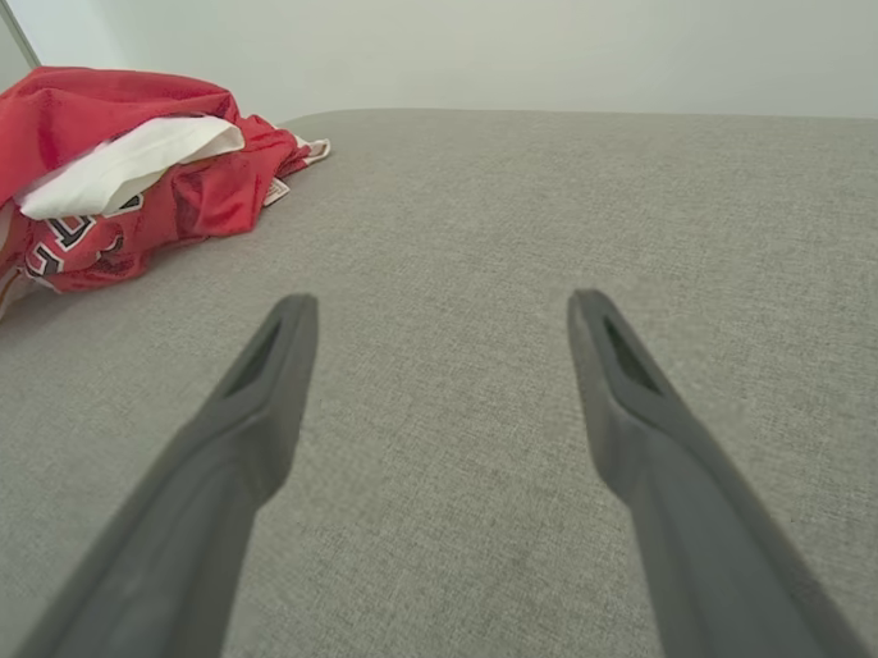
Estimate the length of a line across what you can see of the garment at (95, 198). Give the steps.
Physical size ≈ 13.3 cm
Edges: (43, 68), (126, 277)
Apparent size = √((126 - 43)² + (277 - 68)²) = 225 px
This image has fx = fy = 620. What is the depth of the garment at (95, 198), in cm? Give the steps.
Depth = focal length × physical size / apparent size = 620 × 13.3 / 225 = 36.6 cm
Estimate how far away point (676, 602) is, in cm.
6.7
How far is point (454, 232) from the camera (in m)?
0.33
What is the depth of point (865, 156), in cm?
31.4
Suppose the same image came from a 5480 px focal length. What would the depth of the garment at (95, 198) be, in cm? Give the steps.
Depth = focal length × physical size / apparent size = 5480 × 13.3 / 225 = 323.9 cm
